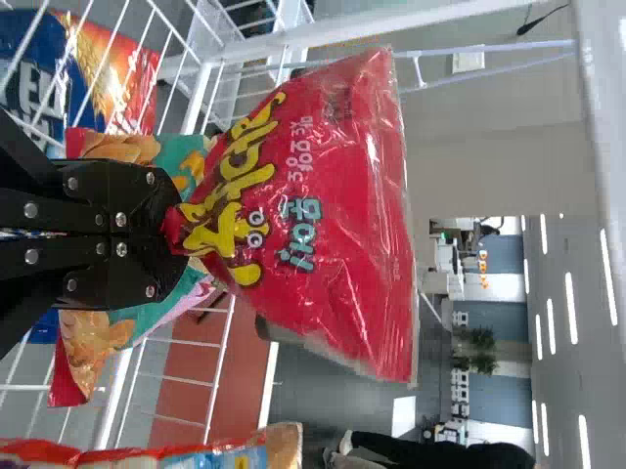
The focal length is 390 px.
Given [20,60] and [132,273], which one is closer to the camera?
[132,273]

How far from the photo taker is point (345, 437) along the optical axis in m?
3.345

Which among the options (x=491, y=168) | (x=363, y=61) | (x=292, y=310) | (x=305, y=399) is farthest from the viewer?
(x=305, y=399)

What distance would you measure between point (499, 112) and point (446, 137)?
19.7 cm

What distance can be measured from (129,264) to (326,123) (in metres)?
0.100

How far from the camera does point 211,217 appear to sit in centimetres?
15.2

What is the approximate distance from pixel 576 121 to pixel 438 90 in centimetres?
48.5

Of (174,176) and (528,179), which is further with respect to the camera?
(528,179)

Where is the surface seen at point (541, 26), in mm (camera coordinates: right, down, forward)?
(815, -750, 1388)

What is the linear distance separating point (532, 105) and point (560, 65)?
161 millimetres

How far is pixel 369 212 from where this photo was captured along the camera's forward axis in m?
0.161

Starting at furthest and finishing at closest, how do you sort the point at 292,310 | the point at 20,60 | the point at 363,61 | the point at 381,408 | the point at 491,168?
the point at 381,408 > the point at 491,168 > the point at 20,60 > the point at 363,61 > the point at 292,310

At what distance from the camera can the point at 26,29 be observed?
303mm

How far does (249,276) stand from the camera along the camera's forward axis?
0.479 feet

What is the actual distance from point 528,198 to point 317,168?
1.754 meters

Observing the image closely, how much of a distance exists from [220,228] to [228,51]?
1.061 feet

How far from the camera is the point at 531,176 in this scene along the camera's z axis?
1536 millimetres

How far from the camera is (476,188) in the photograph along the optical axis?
66.16 inches

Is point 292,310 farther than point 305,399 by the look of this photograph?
No

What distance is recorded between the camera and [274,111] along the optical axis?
184 millimetres

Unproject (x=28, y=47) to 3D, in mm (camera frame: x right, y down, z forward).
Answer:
(-228, -147, 302)

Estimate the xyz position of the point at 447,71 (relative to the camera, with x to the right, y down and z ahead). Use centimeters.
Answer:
(51.1, -63.3, 150.6)

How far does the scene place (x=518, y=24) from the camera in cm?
146.0
